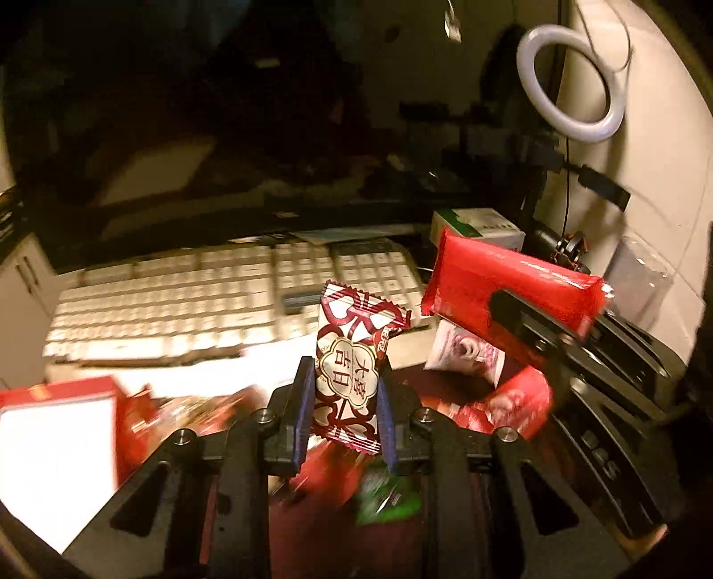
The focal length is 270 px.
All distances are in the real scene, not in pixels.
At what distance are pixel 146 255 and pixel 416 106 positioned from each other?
0.338 meters

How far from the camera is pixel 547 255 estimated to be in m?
0.273

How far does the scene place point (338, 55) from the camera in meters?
0.174

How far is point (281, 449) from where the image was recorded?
0.068m

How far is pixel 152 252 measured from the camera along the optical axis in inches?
10.51

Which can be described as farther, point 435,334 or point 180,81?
point 435,334

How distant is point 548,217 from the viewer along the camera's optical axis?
325mm

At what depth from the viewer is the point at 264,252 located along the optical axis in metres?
0.283

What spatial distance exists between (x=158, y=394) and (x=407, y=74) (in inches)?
14.52

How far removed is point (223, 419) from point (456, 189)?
0.345m

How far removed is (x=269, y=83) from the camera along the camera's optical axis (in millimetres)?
181

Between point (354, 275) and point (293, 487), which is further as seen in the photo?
point (354, 275)

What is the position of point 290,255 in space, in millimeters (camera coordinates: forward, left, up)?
(284, 56, 37)

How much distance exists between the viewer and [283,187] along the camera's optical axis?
26.5 cm

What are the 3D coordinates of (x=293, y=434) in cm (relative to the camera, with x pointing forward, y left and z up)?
(7.3, 1.5, -4.2)

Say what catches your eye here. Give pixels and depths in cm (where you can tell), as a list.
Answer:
- white keyboard [201,307]: 23.2 cm
- red-and-white patterned candy packet [352,356]: 11.5 cm
- red-and-white box [58,428]
- white-pink packet [464,352]: 22.7 cm
- red packet [517,401]: 18.8 cm

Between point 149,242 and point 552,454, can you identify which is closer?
point 552,454

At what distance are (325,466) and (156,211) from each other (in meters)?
0.287
